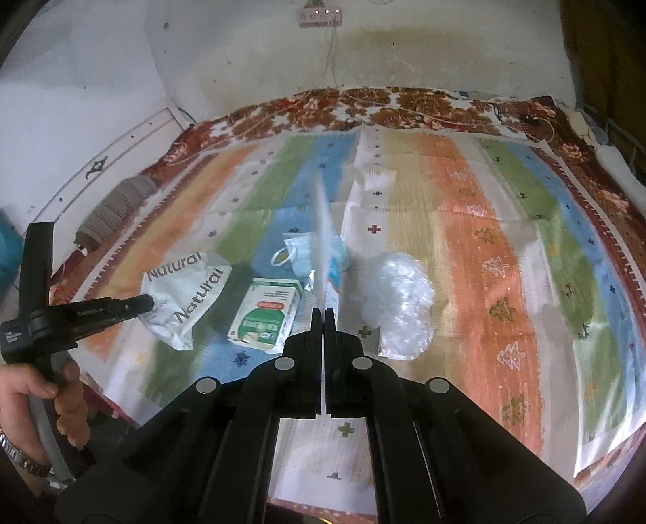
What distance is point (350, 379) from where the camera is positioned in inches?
3.01

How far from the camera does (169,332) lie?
9.10 inches

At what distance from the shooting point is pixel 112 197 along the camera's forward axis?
2.324 feet

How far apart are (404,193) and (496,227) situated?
189 millimetres

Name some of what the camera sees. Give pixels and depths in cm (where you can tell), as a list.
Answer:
- crumpled clear plastic bag (398,302)
- blue face mask (303,254): 34.2 cm
- brown floral blanket (404,109): 77.3 cm
- green-and-white carton (267,315): 30.1 cm

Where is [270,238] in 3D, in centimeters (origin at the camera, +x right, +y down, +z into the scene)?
(-9.1, -3.1, 44.3)

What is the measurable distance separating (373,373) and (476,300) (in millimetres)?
282

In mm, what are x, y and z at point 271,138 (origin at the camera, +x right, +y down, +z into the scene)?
(-177, -422, 813)

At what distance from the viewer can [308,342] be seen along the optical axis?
0.093 metres

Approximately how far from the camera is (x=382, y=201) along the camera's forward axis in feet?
1.457

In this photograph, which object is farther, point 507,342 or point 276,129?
point 276,129

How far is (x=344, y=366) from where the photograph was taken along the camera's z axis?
0.265 feet

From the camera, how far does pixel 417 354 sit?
0.817 ft

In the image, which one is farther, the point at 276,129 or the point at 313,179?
the point at 276,129

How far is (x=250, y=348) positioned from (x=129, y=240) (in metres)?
0.566

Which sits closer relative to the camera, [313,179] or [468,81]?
[313,179]

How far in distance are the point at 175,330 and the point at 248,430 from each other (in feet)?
0.777

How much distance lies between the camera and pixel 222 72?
37.03 inches
